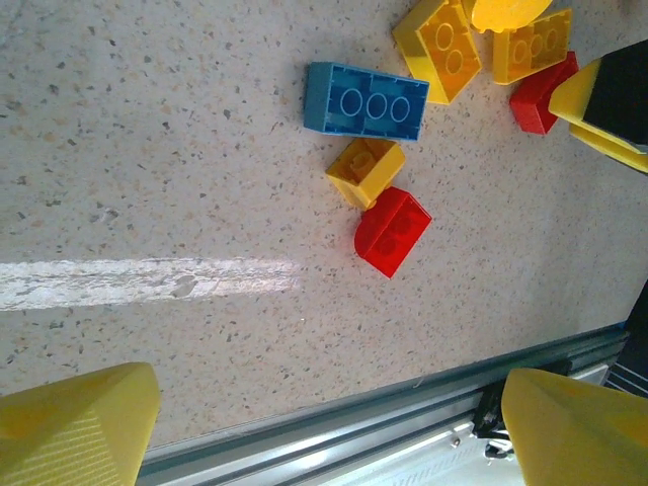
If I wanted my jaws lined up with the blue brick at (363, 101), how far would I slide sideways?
1.6cm to the right.

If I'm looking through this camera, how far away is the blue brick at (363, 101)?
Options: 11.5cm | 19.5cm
19.5cm

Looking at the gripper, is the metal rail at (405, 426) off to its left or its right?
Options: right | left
right

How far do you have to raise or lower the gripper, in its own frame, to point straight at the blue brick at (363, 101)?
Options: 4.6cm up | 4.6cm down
4.6cm up

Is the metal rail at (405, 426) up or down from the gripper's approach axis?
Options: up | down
down

